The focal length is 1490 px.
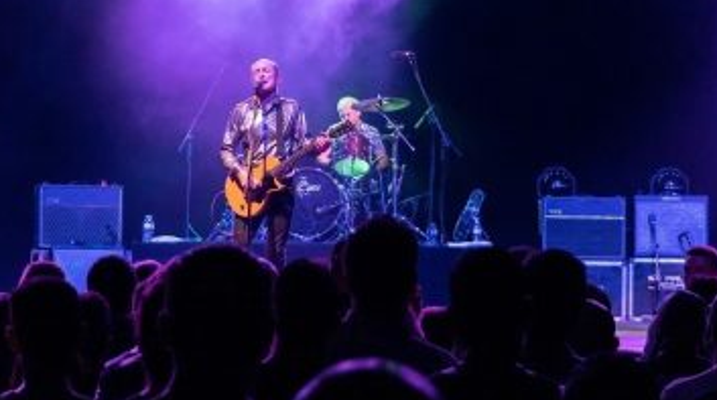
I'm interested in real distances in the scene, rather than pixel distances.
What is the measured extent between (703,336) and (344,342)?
6.76 ft

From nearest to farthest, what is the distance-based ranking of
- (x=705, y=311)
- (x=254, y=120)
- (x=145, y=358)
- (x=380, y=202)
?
1. (x=145, y=358)
2. (x=705, y=311)
3. (x=254, y=120)
4. (x=380, y=202)

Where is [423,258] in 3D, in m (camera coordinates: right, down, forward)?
(0.54, 0.49, 12.54)

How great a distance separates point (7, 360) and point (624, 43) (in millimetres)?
11904

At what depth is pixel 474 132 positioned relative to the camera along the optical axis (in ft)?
53.6

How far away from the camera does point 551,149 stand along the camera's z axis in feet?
53.6

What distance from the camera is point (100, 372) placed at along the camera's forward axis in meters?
5.09

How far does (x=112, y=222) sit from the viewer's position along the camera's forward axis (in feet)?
46.9

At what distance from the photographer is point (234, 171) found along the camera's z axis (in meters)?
12.9

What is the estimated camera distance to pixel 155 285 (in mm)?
4339

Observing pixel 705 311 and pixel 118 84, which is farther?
pixel 118 84

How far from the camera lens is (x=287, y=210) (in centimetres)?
1297

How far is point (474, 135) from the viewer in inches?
644

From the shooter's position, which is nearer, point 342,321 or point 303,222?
point 342,321

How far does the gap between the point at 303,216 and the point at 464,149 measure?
2.02 m

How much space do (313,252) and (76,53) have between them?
4.61 meters

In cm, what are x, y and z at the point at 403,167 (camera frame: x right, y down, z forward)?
(46, -34, 1550)

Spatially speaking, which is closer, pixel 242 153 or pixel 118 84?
pixel 242 153

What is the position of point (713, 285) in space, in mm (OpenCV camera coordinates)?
(1558, 372, 6627)

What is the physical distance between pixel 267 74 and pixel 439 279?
230cm

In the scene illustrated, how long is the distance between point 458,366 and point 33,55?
1294 cm

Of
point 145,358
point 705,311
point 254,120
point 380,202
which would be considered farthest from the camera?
point 380,202

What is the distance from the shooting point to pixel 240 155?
1311 centimetres
